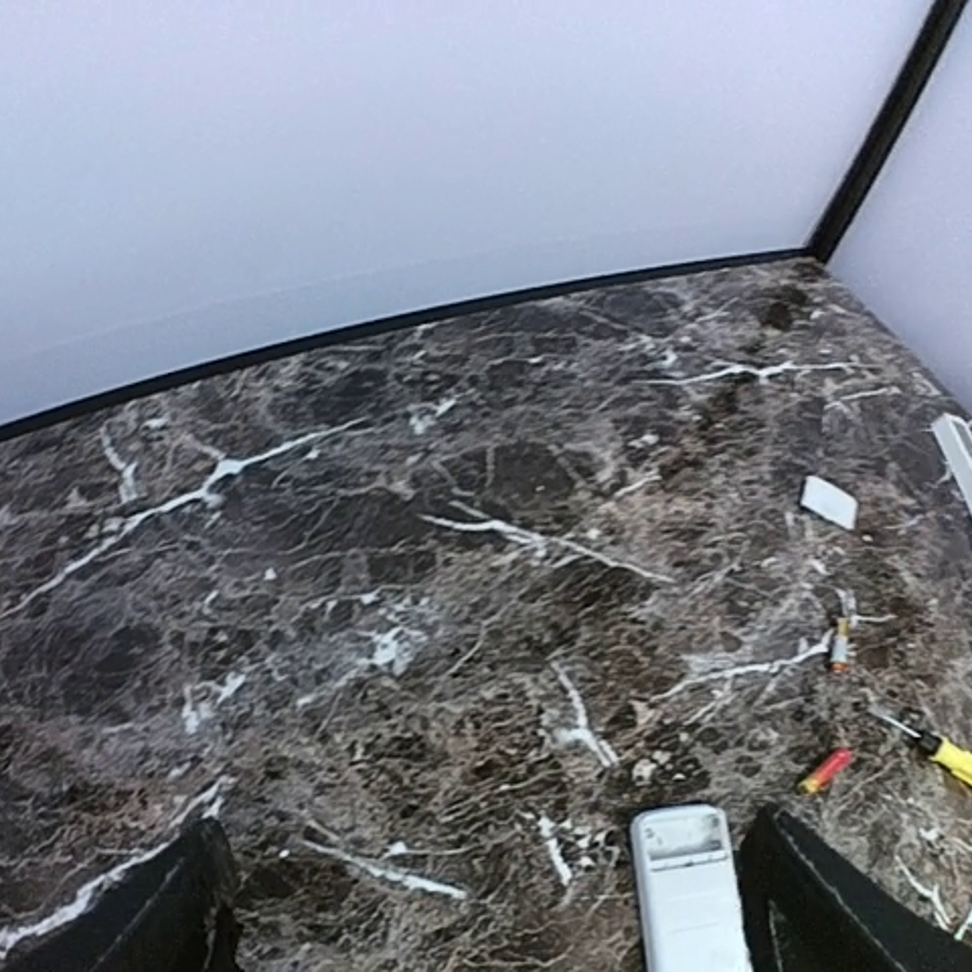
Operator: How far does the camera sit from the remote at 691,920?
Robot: About 29.8 cm from the camera.
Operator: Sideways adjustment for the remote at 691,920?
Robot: About 10.8 cm to the right, I think.
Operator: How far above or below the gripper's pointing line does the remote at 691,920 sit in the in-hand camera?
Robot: It's 23.7 cm down.
